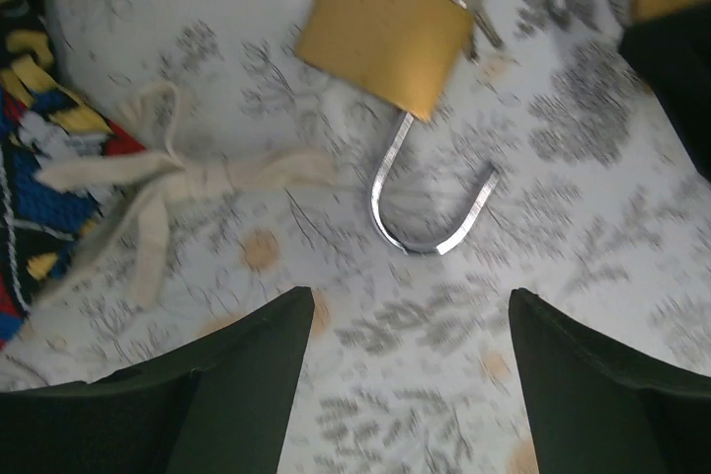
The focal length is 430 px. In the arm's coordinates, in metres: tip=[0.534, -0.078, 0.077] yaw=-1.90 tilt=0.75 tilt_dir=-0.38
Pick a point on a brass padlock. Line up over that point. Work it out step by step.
Brass padlock: pixel (387, 43)
Spot straight below the gripper: (405, 261)
Error right in the picture: about -0.009 m
Error up in the picture: about 0.100 m
Picture right, in the arm's axes = (cos(yaw), sin(yaw)) = (cos(-1.90), sin(-1.90)) = (-0.323, -0.946)
Picture up, in the arm's axes = (-sin(yaw), cos(yaw)) = (0.946, -0.323)
Move = error right * picture right + error up * picture up = -0.009 * (-0.323, -0.946) + 0.100 * (0.946, -0.323) = (0.098, -0.024) m
New position = tip + move = (0.534, -0.078) + (0.098, -0.024) = (0.632, -0.102) m
Distance to move = sqrt(0.098^2 + (-0.024)^2) = 0.101 m
Lined up already (within 0.02 m)? 0.101 >= 0.02, so no
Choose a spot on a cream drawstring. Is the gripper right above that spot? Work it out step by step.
Cream drawstring: pixel (175, 178)
Spot straight below the gripper: (405, 261)
Error right in the picture: about -0.105 m
Error up in the picture: about 0.041 m
Picture right, in the arm's axes = (cos(yaw), sin(yaw)) = (cos(-1.90), sin(-1.90)) = (-0.323, -0.946)
Picture up, in the arm's axes = (-sin(yaw), cos(yaw)) = (0.946, -0.323)
Move = error right * picture right + error up * picture up = -0.105 * (-0.323, -0.946) + 0.041 * (0.946, -0.323) = (0.073, 0.086) m
New position = tip + move = (0.534, -0.078) + (0.073, 0.086) = (0.607, 0.008) m
Distance to move = sqrt(0.073^2 + 0.086^2) = 0.113 m
Lined up (within 0.02 m)? 0.113 >= 0.02, so no
